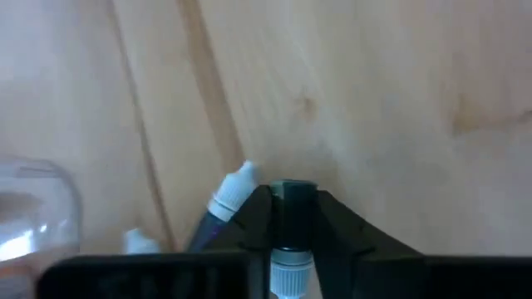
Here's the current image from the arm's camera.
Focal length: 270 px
Tell me the sideways distance I'd have to cover to line up with the food coloring bottle at (291, 218).
=> left: 0.2 cm
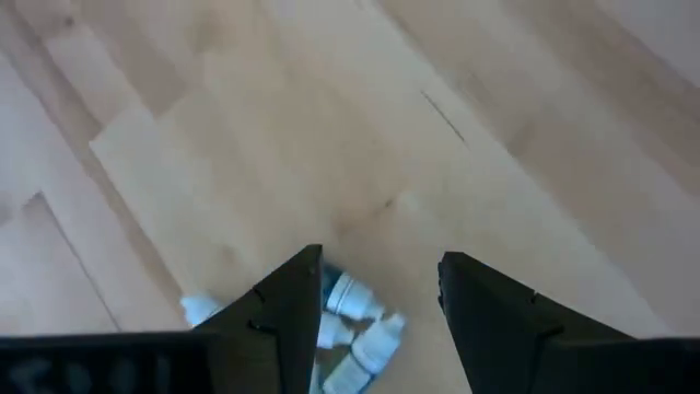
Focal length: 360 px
Tell me the sideways distance I'd have to cover to line up with the loose bottles at (352, 298).
=> left: 1.1 cm
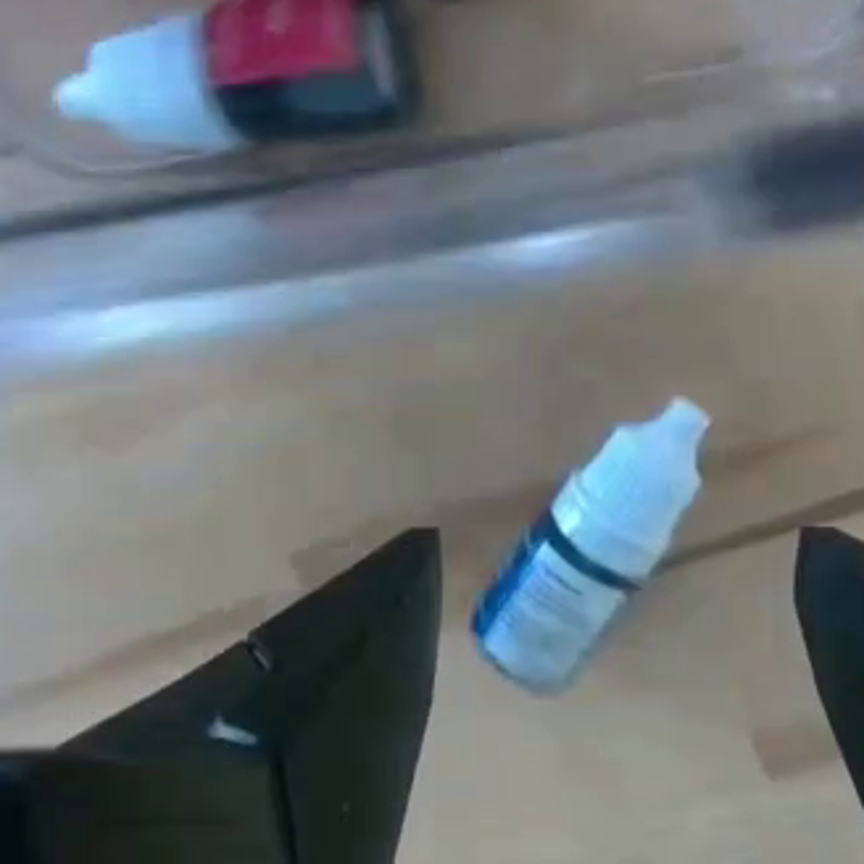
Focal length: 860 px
Tell me the sideways distance I'd have to cover to line up with the blue-labelled food coloring bottle at (580, 551).
=> left: 0.7 cm
